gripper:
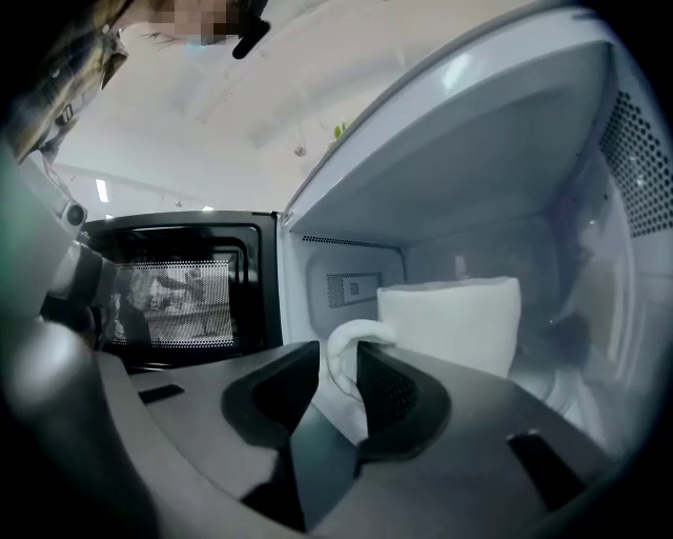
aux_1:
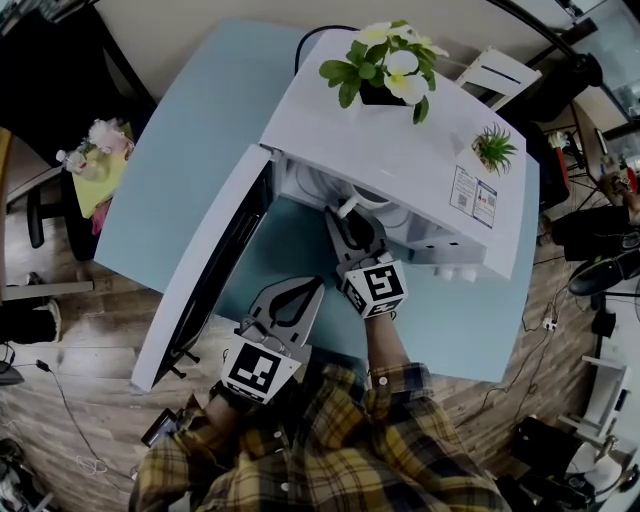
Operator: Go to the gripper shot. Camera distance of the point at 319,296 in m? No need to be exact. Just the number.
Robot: 0.22
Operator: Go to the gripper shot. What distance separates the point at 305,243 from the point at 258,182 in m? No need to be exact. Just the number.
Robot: 3.13
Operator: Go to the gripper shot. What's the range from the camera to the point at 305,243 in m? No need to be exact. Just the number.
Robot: 0.20
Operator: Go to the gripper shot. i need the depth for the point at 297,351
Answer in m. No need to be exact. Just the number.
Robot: 0.08
